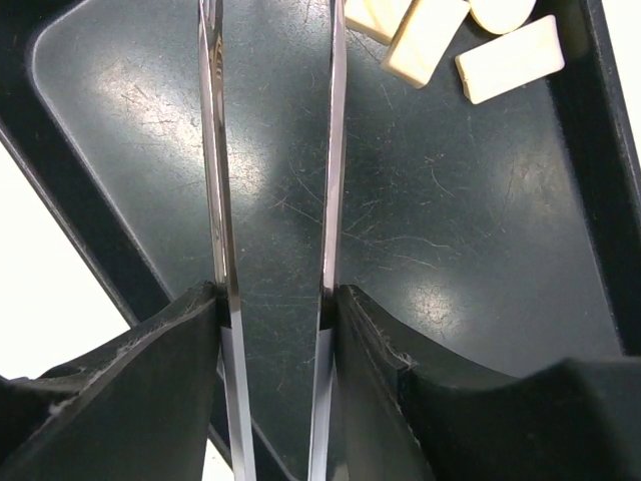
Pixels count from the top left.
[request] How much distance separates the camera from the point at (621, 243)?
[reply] Maybe 21.0cm.
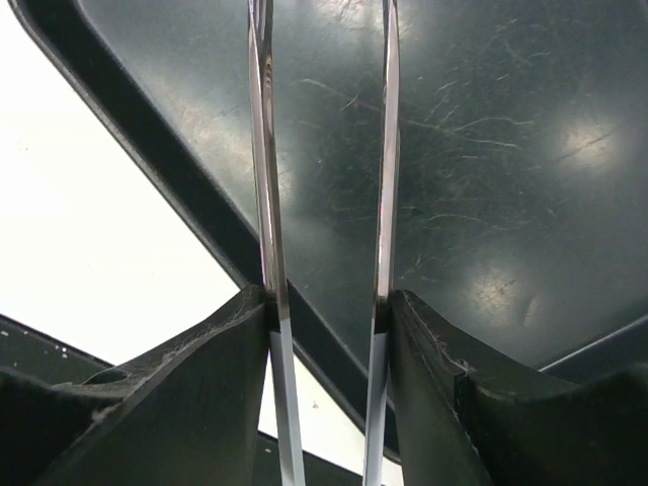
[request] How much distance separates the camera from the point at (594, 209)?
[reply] Maybe 22.3cm.
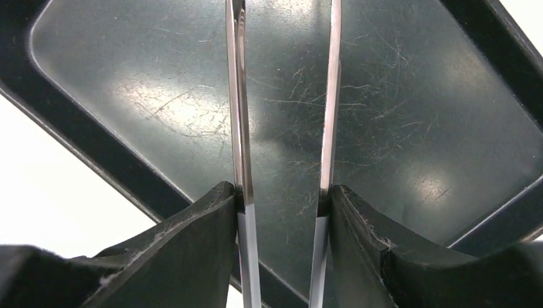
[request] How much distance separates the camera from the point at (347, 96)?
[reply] Maybe 21.7cm.
